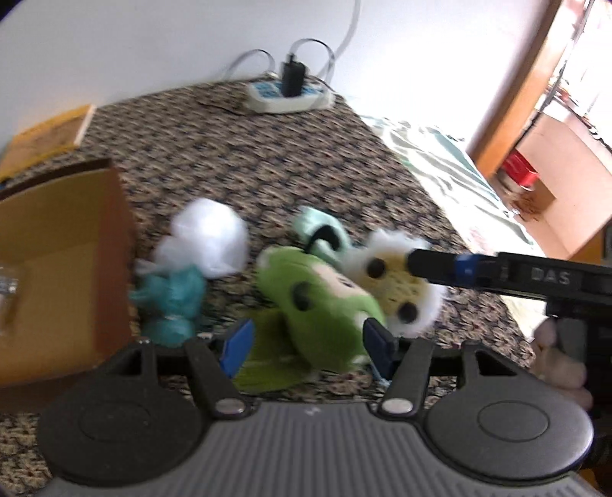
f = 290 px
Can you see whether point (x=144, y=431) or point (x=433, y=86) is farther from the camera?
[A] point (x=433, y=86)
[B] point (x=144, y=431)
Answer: A
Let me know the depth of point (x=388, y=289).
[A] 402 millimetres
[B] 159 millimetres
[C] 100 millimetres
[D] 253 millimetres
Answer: D
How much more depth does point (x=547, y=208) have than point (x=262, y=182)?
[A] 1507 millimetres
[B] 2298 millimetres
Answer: A
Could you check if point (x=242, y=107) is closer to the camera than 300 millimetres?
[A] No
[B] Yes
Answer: A
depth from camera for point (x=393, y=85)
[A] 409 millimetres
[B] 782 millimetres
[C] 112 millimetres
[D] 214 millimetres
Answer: B
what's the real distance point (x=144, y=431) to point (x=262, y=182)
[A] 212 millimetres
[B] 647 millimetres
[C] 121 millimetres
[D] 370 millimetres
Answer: D
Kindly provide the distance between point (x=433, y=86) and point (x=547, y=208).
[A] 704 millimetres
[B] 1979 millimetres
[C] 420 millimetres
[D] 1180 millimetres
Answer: B
